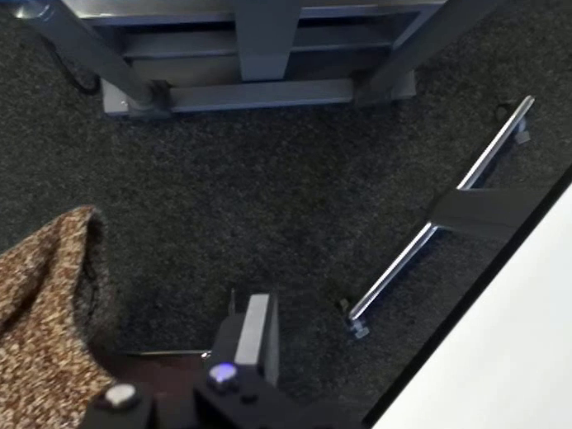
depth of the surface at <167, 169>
1.27 metres.
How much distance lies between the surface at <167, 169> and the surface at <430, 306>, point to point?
0.64 metres.
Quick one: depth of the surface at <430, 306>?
1.32 metres.
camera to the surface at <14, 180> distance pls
1.25 metres.
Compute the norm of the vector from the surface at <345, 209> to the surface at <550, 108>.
0.53 metres.
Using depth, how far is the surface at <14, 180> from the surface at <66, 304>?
0.88 metres.
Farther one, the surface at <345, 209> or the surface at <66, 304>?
The surface at <345, 209>.
